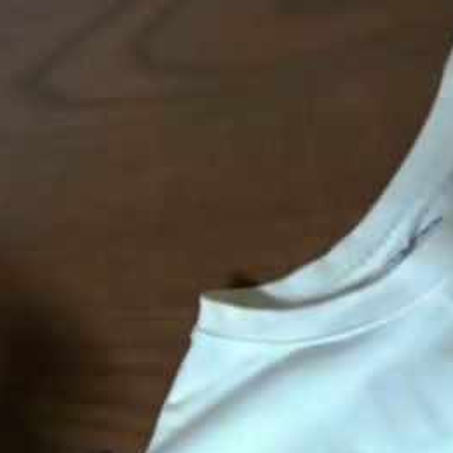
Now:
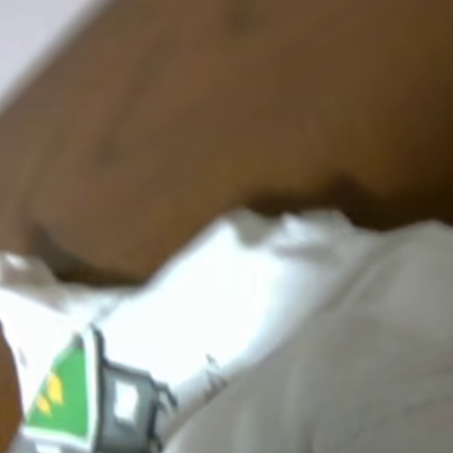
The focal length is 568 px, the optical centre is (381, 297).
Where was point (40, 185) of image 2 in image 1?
[190, 11]
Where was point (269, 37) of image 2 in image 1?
out of view
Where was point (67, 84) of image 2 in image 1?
out of view
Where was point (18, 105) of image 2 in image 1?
out of view
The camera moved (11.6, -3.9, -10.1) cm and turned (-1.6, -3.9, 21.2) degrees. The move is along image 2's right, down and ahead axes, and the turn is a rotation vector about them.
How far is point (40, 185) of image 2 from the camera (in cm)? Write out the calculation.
In image 1: (190, 11)
Lens distortion: small
Corrected for the turn = (190, 11) rotated by (1.6, 3.9, -21.2) degrees = (138, 80)
Shift in y = 80 - 185 = -105 px
Pixels from centre = 80 - 297 = -217 px
Depth = (focal length * move down - pixels from centre * move ahead) / shift = (568 * (-3.9) - (-217) * (-10.1)) / (-105) = (-2215.2 - 2191.7) / (-105) = -4406.9 / (-105) = 42.0 cm
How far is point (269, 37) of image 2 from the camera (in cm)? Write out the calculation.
In image 1: out of view, so can't triangulate
Estimated depth: about 31.5 cm
